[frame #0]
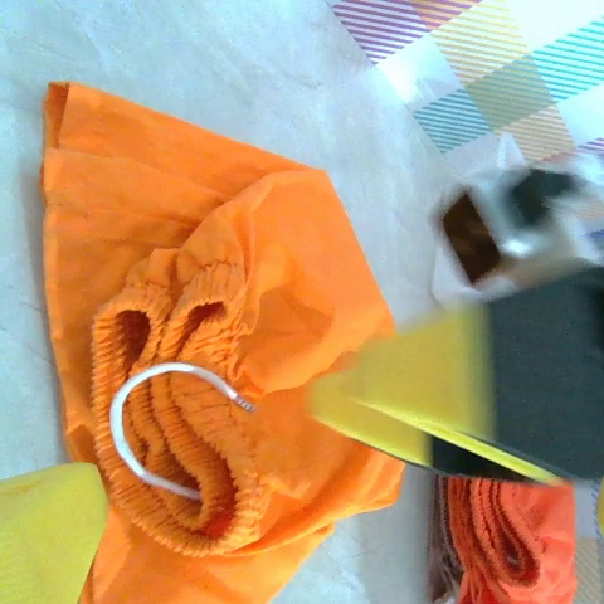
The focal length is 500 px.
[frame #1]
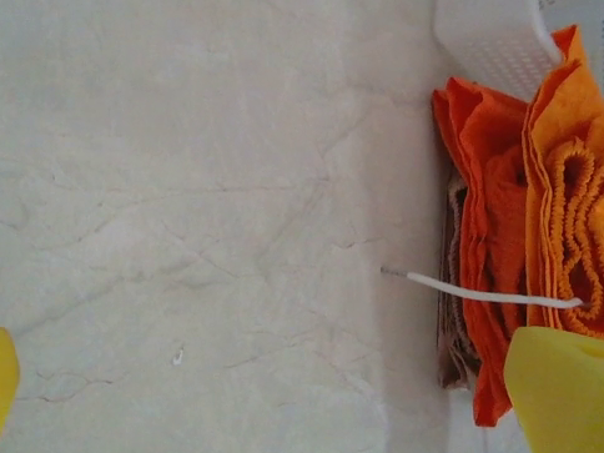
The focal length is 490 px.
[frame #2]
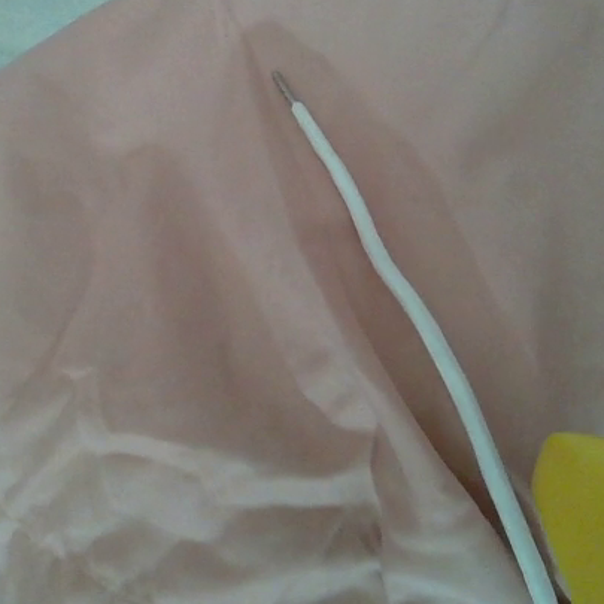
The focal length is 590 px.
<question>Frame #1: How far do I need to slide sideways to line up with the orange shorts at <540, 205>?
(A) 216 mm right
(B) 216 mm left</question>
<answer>A</answer>
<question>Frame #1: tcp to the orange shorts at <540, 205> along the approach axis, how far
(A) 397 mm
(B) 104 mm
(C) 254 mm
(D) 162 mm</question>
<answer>C</answer>
